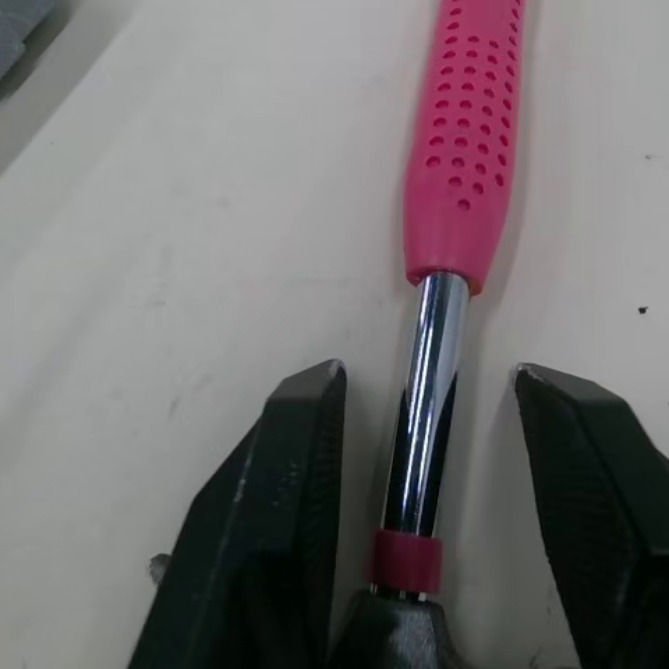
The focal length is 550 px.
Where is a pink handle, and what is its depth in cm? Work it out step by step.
Location: (459, 180)
Opposite edges: (415, 136), (515, 149)
Apparent size = √((515 - 415)² + (149 - 136)²) = 101 px
Actual size ≈ 2.3 cm
Depth = focal length · actual size / apparent size = 550 · 2.3 / 101 = 12.5 cm
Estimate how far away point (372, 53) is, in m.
0.133
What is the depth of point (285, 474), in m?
0.068
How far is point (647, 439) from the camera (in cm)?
7.2
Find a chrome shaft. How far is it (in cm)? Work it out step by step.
Location: (427, 397)
Opposite edges: (406, 532), (447, 271)
Apparent size = √((447 - 406)² + (532 - 271)²) = 264 px
Actual size ≈ 5.0 cm
Depth = focal length · actual size / apparent size = 550 · 5.0 / 264 = 10.4 cm
